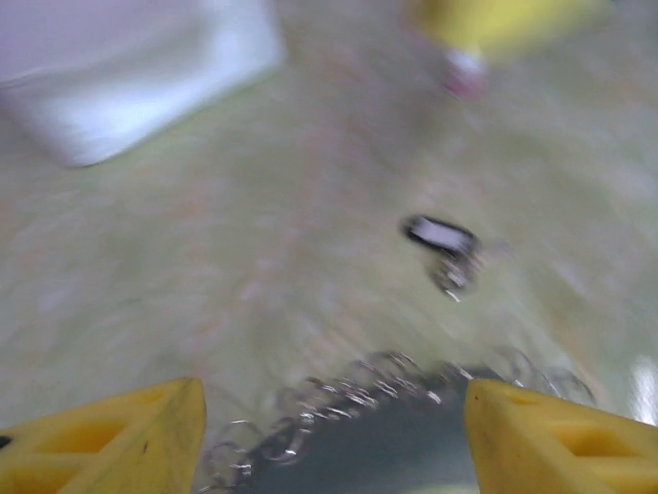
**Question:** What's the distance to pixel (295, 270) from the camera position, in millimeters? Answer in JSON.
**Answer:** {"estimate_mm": 269}

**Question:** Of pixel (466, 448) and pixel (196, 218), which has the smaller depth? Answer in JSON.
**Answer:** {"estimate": "pixel (466, 448)"}

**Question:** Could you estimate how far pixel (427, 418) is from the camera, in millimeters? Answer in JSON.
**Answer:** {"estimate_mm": 202}

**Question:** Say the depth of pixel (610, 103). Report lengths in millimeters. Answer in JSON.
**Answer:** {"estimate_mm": 307}

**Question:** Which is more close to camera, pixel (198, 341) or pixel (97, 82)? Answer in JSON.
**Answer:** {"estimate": "pixel (198, 341)"}

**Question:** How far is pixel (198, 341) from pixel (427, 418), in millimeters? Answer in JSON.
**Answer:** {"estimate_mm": 142}

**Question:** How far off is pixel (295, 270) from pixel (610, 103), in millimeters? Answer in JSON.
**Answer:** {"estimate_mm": 272}

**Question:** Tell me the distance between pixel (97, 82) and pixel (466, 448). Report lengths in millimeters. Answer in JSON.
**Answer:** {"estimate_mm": 376}

